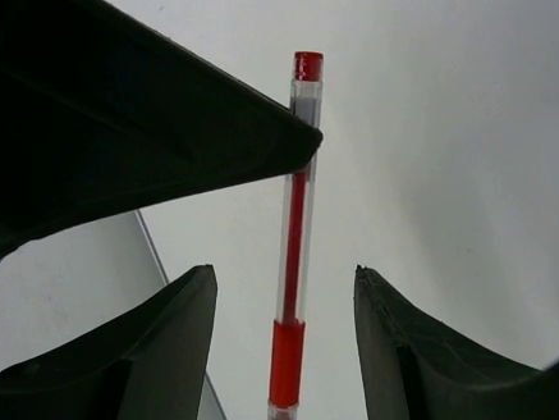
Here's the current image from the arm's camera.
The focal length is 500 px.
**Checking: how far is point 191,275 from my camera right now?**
It's 13.5 cm away.

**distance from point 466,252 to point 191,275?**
26.1 cm

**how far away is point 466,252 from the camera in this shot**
Maybe 34.5 cm.

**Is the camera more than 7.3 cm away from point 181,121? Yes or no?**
Yes

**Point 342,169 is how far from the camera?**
The depth is 40.8 cm.

